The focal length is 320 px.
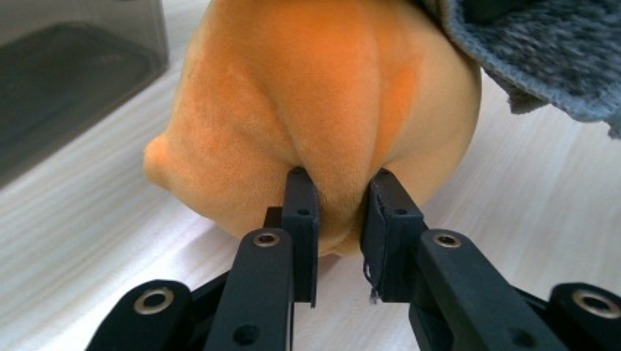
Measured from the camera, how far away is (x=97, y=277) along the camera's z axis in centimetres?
14.8

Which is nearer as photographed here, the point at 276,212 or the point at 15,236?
the point at 276,212

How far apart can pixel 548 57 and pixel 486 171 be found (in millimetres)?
137

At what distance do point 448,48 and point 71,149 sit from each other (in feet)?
0.697

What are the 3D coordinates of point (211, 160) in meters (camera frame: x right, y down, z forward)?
(-0.031, -0.005, 0.100)

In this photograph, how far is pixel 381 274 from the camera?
0.260ft

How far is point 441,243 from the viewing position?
6.9cm

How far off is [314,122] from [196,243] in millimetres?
112

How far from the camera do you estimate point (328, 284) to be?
6.16 inches

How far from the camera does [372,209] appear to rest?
88 millimetres

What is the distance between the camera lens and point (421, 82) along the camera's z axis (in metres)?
0.084

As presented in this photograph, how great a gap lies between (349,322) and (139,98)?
0.202 m

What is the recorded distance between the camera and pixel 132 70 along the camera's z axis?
224 mm

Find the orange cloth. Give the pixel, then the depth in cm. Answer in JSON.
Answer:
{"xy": [322, 103], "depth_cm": 7.9}

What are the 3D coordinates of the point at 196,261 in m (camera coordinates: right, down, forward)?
(-0.056, 0.043, 0.158)

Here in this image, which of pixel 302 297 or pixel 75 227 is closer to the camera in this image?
pixel 302 297

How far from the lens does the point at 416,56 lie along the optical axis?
8.3 centimetres

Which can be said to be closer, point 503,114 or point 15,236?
point 15,236
